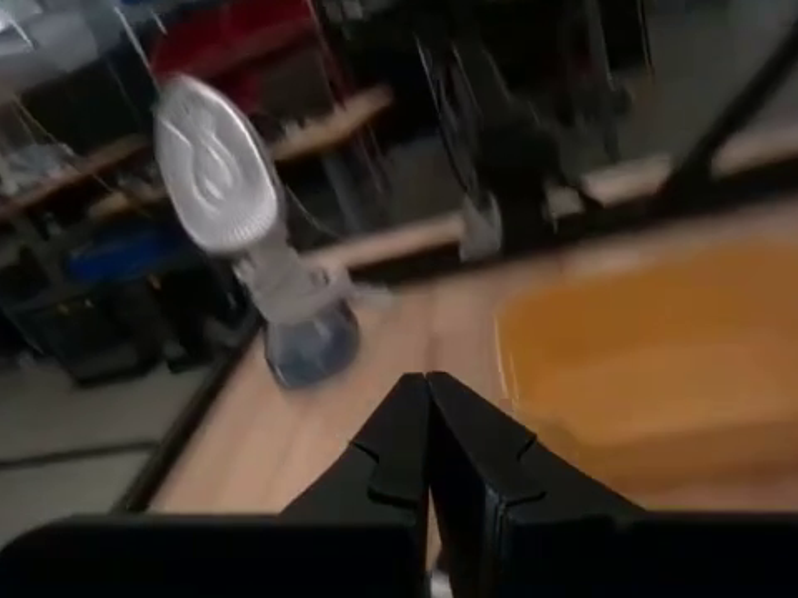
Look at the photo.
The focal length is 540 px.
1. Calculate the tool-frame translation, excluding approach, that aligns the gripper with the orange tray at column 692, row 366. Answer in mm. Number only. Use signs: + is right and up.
(224, -119)
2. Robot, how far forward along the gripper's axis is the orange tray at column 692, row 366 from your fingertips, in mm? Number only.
254
